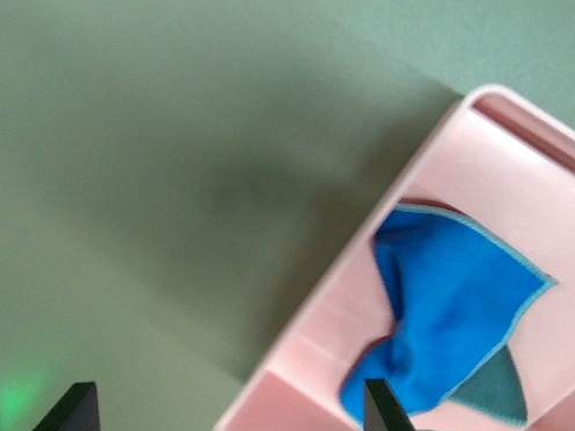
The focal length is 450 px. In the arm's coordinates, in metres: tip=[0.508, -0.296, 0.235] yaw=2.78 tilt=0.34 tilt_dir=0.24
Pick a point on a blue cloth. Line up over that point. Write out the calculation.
Blue cloth: pixel (460, 287)
Going straight down, the gripper lands at: (325, 210)
Gap right in the image ≈ 0.109 m
Gap up in the image ≈ -0.047 m
Image right, in the arm's axes = (cos(yaw), sin(yaw)) = (cos(2.78), sin(2.78)) = (-0.935, 0.354)
Image up, in the arm's axes = (-sin(yaw), cos(yaw)) = (-0.354, -0.935)
Move = gap right × image right + gap up × image up = 0.109 × (-0.935, 0.354) + (-0.047) × (-0.354, -0.935) = (-0.085, 0.083) m
New position = tip + move = (0.508, -0.296) + (-0.085, 0.083) = (0.423, -0.213) m
Distance to move = √((-0.085)² + 0.083²) = 0.119 m
Lined up to begin with (within 0.02 m)? 0.119 ≥ 0.02, so no
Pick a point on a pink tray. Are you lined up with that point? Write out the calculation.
Pink tray: pixel (501, 162)
Going straight down, the gripper lands at: (325, 210)
Gap right in the image ≈ 0.130 m
Gap up in the image ≈ 0.047 m
Image right, in the arm's axes = (cos(yaw), sin(yaw)) = (cos(2.78), sin(2.78)) = (-0.935, 0.354)
Image up, in the arm's axes = (-sin(yaw), cos(yaw)) = (-0.354, -0.935)
Move = gap right × image right + gap up × image up = 0.130 × (-0.935, 0.354) + 0.047 × (-0.354, -0.935) = (-0.138, 0.002) m
New position = tip + move = (0.508, -0.296) + (-0.138, 0.002) = (0.370, -0.294) m
Distance to move = √((-0.138)² + 0.002²) = 0.138 m
Lined up (within 0.02 m)? 0.138 ≥ 0.02, so no
